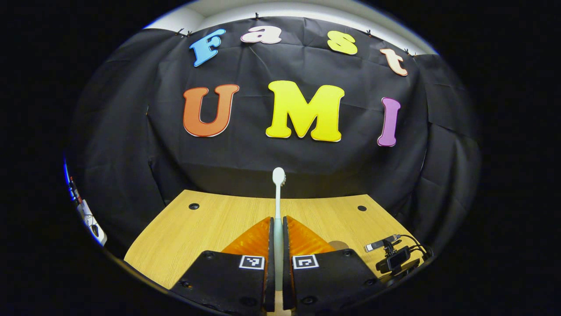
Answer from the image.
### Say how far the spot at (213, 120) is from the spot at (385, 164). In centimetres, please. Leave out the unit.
89.1

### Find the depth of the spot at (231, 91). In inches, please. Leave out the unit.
20.6

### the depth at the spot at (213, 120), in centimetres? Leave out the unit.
54.3

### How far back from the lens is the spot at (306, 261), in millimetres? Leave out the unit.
59

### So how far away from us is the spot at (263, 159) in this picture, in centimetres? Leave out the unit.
58.6

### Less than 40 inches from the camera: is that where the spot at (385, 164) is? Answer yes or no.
Yes

